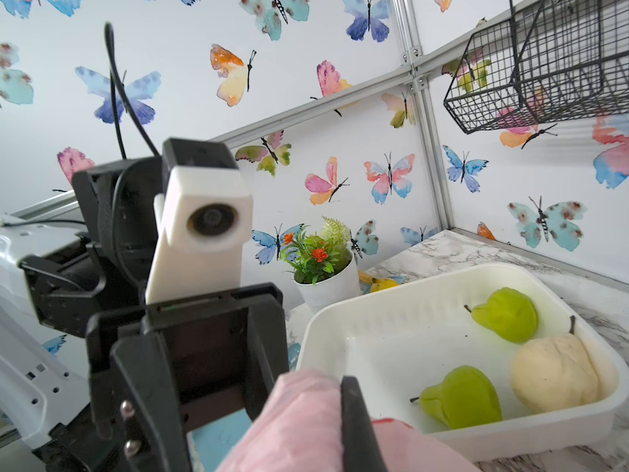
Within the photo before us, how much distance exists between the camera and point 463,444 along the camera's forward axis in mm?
259

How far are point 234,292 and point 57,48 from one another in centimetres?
66.4

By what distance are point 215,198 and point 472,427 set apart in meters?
0.298

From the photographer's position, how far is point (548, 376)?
0.270m

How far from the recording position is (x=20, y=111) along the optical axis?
54.5 centimetres

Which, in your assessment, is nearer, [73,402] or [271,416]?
[271,416]

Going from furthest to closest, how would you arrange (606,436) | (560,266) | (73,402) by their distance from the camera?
1. (560,266)
2. (73,402)
3. (606,436)

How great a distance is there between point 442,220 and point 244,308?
0.753 metres

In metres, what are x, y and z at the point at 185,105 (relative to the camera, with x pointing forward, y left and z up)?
(0.611, 0.269, 0.257)

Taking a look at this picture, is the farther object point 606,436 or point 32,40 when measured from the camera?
point 32,40

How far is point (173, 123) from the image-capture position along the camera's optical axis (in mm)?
613

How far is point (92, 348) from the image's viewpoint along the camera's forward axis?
128 millimetres

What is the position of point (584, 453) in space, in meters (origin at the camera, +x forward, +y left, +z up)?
(0.257, -0.262, -0.196)

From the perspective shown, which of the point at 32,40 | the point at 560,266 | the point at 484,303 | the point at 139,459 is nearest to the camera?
the point at 139,459

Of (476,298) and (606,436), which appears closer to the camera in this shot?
(606,436)

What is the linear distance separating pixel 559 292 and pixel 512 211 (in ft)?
0.669

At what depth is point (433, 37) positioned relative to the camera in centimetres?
59.5

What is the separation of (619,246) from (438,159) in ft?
1.319

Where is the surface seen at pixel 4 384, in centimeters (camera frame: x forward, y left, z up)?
(32.1, 32.9, -14.8)

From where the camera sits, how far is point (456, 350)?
16.12 inches

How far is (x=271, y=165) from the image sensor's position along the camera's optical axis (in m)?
0.671

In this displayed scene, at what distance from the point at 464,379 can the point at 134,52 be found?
75.7 centimetres

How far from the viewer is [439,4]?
55.0 centimetres
